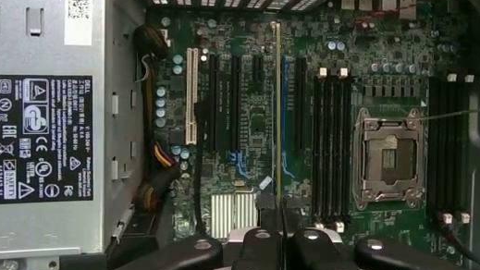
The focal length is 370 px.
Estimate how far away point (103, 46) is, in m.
0.187
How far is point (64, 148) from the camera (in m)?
0.184
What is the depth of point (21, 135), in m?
0.180
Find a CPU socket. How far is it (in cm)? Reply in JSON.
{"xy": [387, 142], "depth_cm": 36.6}
